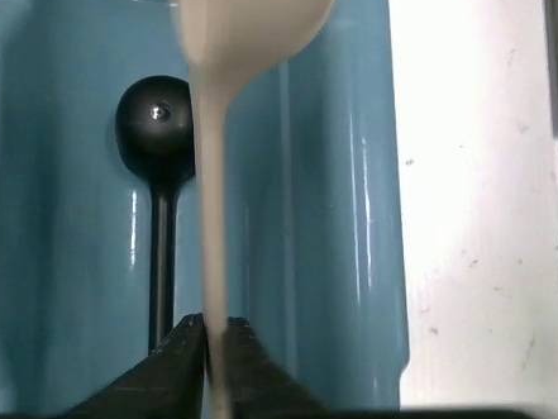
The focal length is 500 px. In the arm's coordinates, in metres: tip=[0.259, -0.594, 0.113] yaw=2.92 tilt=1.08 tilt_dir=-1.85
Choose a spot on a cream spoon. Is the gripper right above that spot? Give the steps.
Cream spoon: at (210, 204)
Where the gripper would land: (213, 326)
Offset right in the picture ≈ -0.003 m
Offset up in the picture ≈ 0.025 m
Picture right, in the arm's axes = (cos(yaw), sin(yaw)) = (cos(2.92), sin(2.92)) = (-0.976, 0.220)
Picture up, in the arm's axes = (-sin(yaw), cos(yaw)) = (-0.220, -0.976)
Move = offset right × picture right + offset up × picture up = -0.003 × (-0.976, 0.220) + 0.025 × (-0.220, -0.976) = (-0.003, -0.025) m
New position = tip + move = (0.259, -0.594) + (-0.003, -0.025) = (0.256, -0.619) m
Length of the move = √((-0.003)² + (-0.025)²) = 0.025 m
Lined up (within 0.02 m)? 0.025 ≥ 0.02, so no
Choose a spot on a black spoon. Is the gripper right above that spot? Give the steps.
Black spoon: at (156, 119)
Where the gripper would land: (213, 326)
Offset right in the picture ≈ -0.022 m
Offset up in the picture ≈ 0.092 m
Picture right, in the arm's axes = (cos(yaw), sin(yaw)) = (cos(2.92), sin(2.92)) = (-0.976, 0.220)
Picture up, in the arm's axes = (-sin(yaw), cos(yaw)) = (-0.220, -0.976)
Move = offset right × picture right + offset up × picture up = -0.022 × (-0.976, 0.220) + 0.092 × (-0.220, -0.976) = (0.001, -0.095) m
New position = tip + move = (0.259, -0.594) + (0.001, -0.095) = (0.260, -0.689) m
Length of the move = √(0.001² + (-0.095)²) = 0.095 m
Lined up (within 0.02 m)? 0.095 ≥ 0.02, so no
